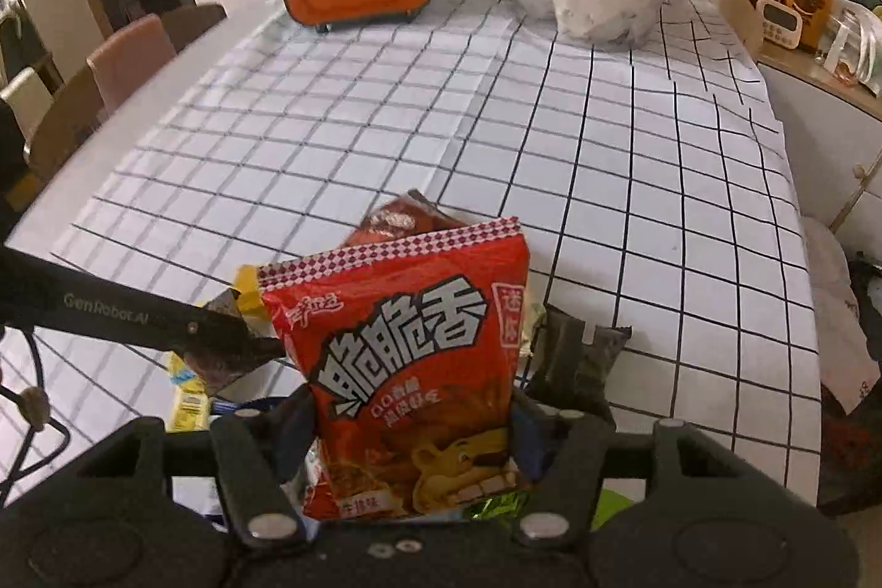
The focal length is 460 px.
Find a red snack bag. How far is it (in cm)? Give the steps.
Pixel: (401, 335)
Edge pixels: (388, 241), (439, 509)
Span in the image = √((439 - 388)² + (509 - 241)²) = 273 px
True span ≈ 8.2 cm
Distance from the camera = focal length × true span / span in the image = 460 × 8.2 / 273 = 13.8 cm
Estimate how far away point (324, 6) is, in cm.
48.7
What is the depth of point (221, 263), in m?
0.329
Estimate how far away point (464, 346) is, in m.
0.129
